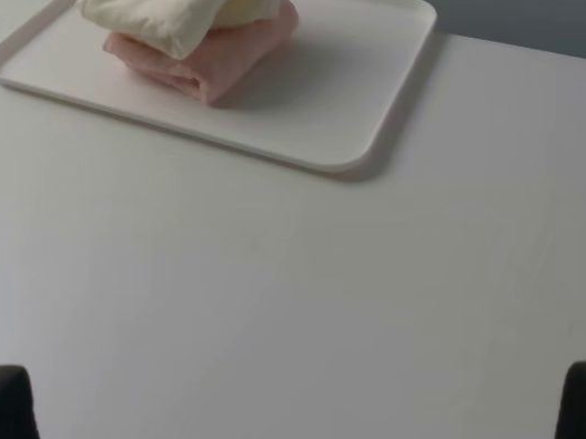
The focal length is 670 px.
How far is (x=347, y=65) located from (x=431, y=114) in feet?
0.283

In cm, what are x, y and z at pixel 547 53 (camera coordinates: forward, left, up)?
(56.2, -20.8, 13.6)

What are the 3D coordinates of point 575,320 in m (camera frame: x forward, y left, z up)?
(0.411, -0.168, -0.060)

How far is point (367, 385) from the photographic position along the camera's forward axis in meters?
0.383

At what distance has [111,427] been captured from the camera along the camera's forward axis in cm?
36.3

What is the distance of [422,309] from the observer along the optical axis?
0.413 metres

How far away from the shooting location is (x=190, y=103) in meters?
0.530

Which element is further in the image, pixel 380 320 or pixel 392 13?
pixel 392 13

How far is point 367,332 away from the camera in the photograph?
0.403m

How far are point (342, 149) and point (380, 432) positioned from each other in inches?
8.44

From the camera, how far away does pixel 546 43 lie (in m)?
0.654

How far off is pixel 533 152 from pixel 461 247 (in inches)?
4.15

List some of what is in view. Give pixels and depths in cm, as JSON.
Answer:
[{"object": "tray", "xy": [351, 90], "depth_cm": 54.1}]

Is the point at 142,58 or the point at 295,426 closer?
the point at 295,426

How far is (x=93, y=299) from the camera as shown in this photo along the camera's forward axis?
41.5 cm

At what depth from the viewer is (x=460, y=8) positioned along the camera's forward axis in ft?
2.164

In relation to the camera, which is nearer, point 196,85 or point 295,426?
point 295,426

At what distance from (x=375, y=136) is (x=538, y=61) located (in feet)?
0.538
